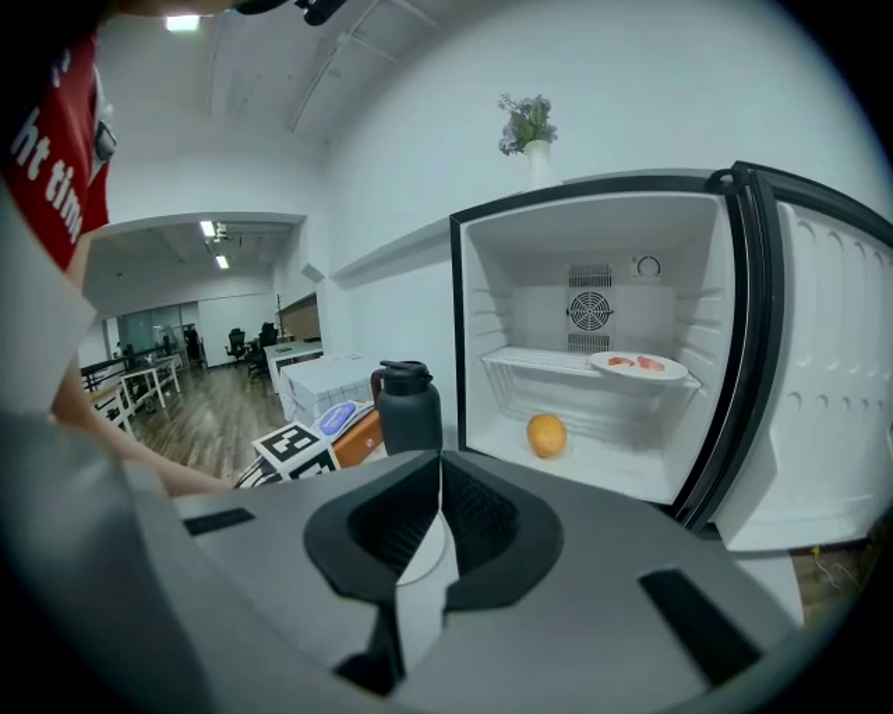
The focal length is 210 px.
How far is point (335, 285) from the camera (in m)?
1.929
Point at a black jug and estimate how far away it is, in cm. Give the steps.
Location: (408, 405)
Edges: (379, 408), (438, 403)
Size in the image = sqrt((438 - 379)^2 + (408 - 403)^2) = 59 px
Physical size: about 12.1 cm
Depth = focal length * physical size / size in the image = 210 * 12.1 / 59 = 43.1 cm
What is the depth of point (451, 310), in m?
1.148
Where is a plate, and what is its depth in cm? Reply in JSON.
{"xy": [596, 357], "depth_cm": 30.8}
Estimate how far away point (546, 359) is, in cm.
36.7
